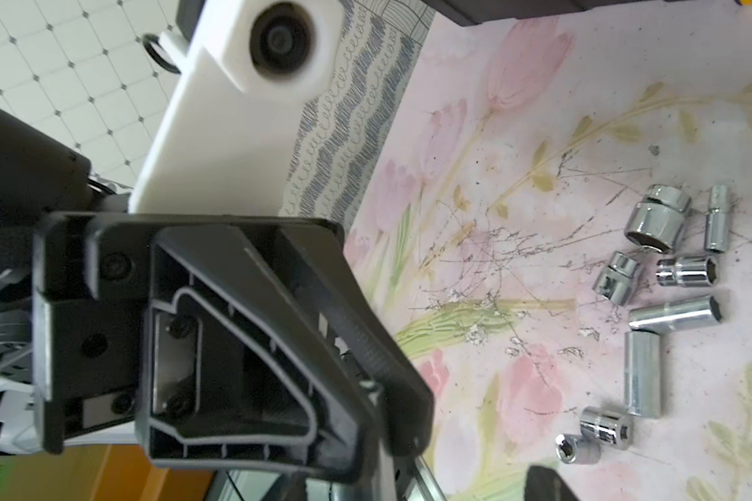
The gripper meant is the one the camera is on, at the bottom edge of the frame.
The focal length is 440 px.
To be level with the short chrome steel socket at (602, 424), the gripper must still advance 138 mm.
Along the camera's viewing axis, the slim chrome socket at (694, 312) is 251 mm out.
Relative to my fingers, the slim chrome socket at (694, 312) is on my right.
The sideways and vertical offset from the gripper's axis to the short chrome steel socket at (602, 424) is 119 mm to the right and 131 mm down.
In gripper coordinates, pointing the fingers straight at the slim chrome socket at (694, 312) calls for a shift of 160 mm to the right and 58 mm down.
